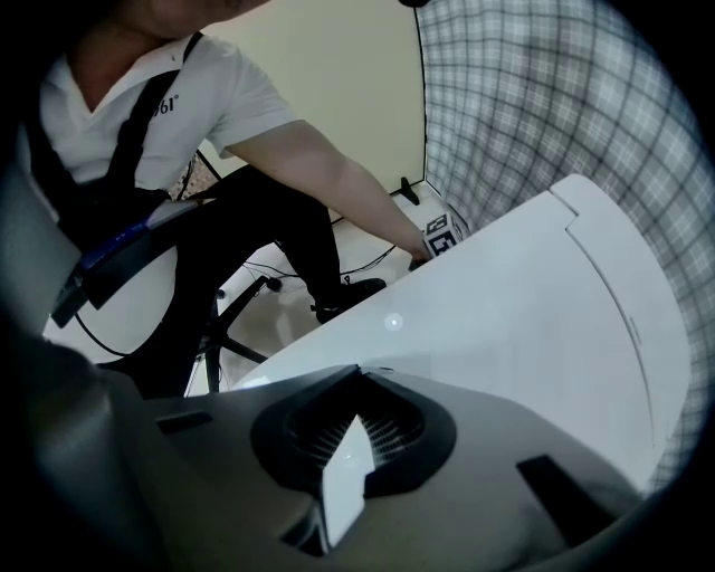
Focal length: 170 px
### Camera distance of the spot at pixel <484, 183>? Reply in plain English.
The distance from the camera to the spot at pixel <484, 183> is 16 in.

### Does the camera see the spot at pixel <444, 200> at a greater distance than the spot at pixel <422, 308>? Reply YES or NO.
YES

### At what distance from the camera does the spot at pixel <384, 350> appear? Reply in plain English.
As far as I can tell, the spot at pixel <384, 350> is 5 in from the camera.

